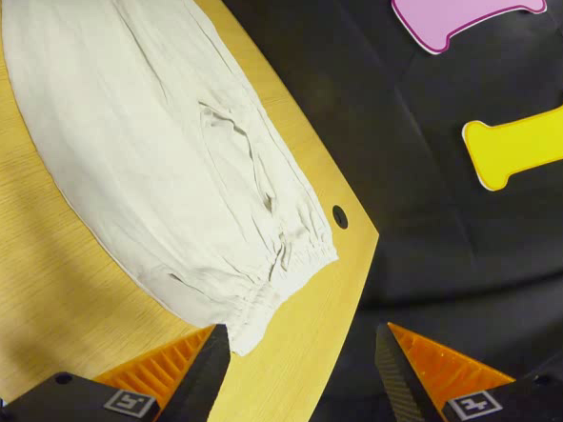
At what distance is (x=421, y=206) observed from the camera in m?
0.679

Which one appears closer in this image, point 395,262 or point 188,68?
point 188,68

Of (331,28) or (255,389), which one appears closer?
(255,389)

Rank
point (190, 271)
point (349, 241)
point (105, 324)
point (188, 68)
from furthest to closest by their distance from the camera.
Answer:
1. point (349, 241)
2. point (188, 68)
3. point (190, 271)
4. point (105, 324)

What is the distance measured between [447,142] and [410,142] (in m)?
0.083

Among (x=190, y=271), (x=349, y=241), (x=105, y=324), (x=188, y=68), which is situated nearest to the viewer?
(x=105, y=324)

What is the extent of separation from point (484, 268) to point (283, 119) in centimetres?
66.1

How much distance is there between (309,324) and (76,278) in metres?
0.331

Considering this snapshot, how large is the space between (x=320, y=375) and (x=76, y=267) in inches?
14.51

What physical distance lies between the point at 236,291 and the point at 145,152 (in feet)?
0.658

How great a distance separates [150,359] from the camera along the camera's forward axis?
103 millimetres

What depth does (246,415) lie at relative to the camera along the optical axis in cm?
26.4

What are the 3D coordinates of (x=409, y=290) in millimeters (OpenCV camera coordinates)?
(382, 278, 840)

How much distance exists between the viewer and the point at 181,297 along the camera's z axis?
275 millimetres

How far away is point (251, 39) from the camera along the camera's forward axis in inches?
25.67

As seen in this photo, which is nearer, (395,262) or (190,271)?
(190,271)

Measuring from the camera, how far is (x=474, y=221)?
1.994 ft

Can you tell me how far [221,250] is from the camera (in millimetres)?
338

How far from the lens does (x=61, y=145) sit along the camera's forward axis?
9.12 inches

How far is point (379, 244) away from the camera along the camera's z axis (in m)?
0.828

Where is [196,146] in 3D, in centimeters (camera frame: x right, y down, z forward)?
(-11.1, -9.4, 37.7)

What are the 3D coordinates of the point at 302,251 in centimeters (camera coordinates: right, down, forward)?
(3.1, 6.9, 45.4)

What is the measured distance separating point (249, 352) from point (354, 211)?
51.0 centimetres
